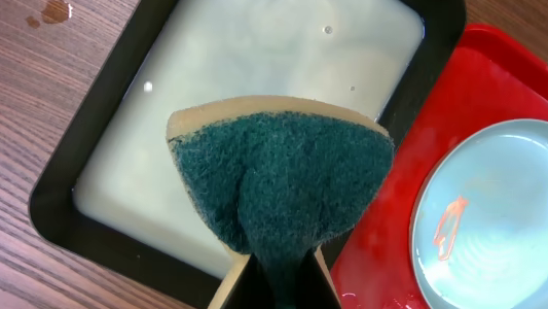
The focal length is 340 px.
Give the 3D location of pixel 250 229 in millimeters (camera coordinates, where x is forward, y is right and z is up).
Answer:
(80, -6, -18)

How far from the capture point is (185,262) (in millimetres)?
250

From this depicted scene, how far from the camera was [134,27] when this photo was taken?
0.200 m

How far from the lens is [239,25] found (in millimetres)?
239

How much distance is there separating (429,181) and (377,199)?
0.148 ft

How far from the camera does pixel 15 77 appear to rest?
226mm

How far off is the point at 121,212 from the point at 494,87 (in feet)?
1.009

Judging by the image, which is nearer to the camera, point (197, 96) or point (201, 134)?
point (201, 134)

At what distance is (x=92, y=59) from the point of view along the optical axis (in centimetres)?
23.1

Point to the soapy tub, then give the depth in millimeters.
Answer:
(98, 117), 216 millimeters

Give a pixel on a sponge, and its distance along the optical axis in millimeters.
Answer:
[279,178], 77 millimeters

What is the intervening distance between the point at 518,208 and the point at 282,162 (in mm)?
295

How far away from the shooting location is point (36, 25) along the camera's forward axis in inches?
8.84

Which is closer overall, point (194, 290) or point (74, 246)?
point (74, 246)

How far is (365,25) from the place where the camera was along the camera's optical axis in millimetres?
249

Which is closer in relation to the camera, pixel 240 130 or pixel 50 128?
pixel 240 130

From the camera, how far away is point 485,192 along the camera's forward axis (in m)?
0.276

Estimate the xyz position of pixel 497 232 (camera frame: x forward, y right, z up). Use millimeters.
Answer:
(281, 193, -67)

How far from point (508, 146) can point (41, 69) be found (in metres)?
0.361
